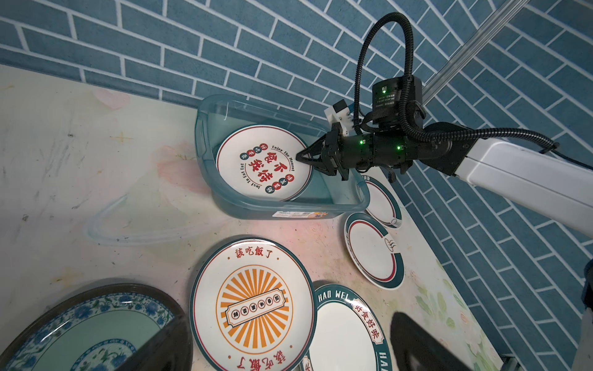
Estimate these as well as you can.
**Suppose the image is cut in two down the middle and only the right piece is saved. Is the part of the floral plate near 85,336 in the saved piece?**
No.

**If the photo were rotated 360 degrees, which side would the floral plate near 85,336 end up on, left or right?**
Left.

